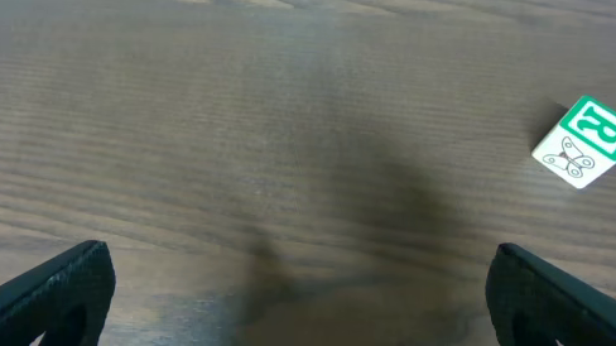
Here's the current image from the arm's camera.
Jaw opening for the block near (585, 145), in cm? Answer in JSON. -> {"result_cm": 4.0}
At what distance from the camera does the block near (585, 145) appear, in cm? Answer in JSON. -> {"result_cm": 19.7}
